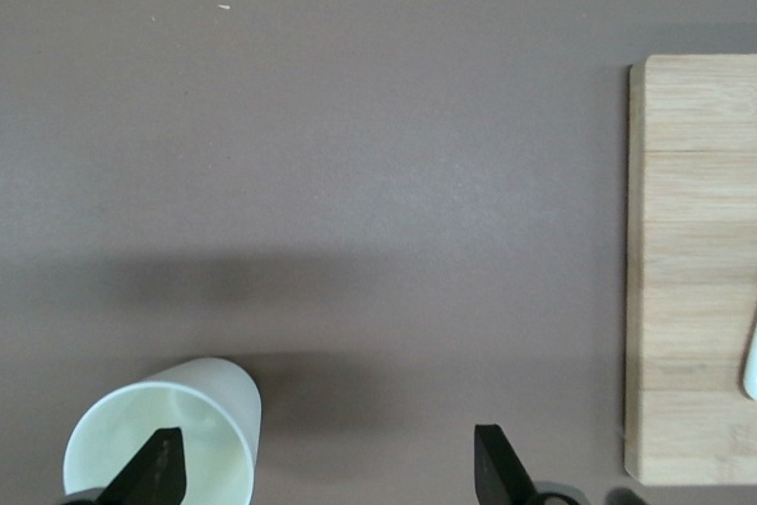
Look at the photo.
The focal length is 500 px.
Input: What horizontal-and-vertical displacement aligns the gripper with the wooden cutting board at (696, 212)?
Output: 0.196 m to the right, 0.070 m up.
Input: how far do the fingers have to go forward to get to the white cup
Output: 0.033 m.
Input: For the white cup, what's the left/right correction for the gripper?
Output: 0.050 m to the left.
